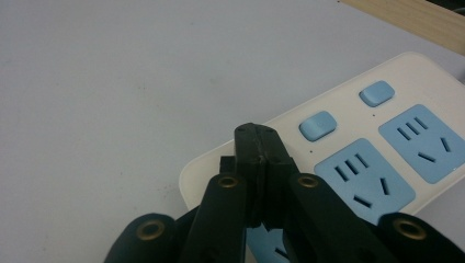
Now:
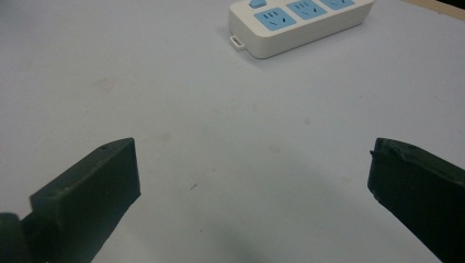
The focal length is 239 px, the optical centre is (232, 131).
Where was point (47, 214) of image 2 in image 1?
on the gripper
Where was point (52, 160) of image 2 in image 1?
out of view
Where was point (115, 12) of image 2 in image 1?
out of view
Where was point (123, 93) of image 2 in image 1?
out of view
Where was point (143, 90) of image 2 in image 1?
out of view
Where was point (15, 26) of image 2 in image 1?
out of view
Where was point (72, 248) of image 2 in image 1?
on the gripper
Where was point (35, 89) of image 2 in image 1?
out of view
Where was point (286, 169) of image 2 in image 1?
out of view
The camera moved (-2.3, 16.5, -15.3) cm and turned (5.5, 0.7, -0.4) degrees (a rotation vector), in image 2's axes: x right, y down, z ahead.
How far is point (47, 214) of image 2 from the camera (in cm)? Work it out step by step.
Match in image 1: it moves with the camera, so can't triangulate
Depth: about 5.6 cm
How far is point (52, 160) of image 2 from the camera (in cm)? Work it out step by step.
Match in image 1: out of view, so can't triangulate
Depth: about 18.2 cm
